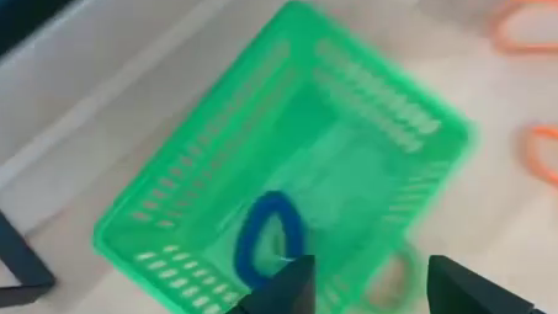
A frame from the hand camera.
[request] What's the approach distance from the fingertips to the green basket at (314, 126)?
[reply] approx. 15.0 centimeters
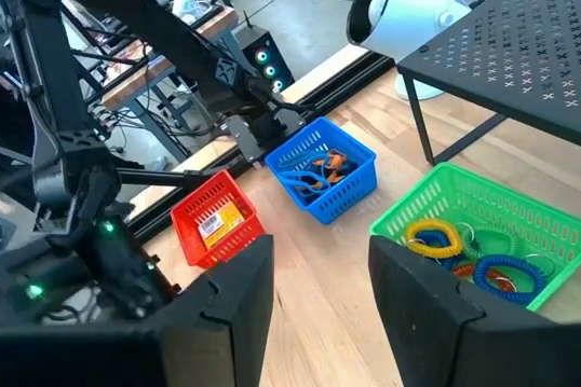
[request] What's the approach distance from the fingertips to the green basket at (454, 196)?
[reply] approx. 26.0 centimeters
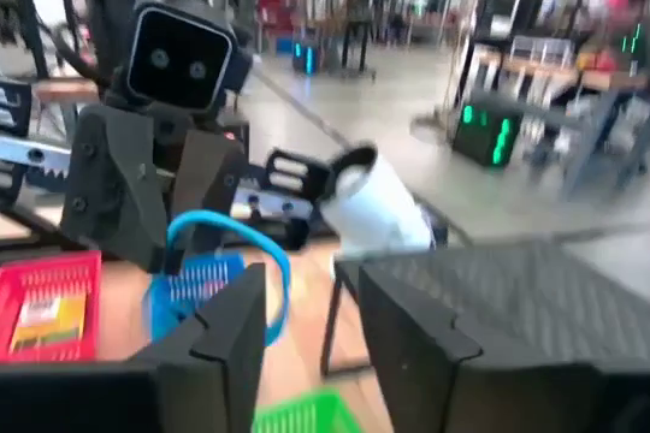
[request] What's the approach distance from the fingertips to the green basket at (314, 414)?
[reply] approx. 15.9 centimeters
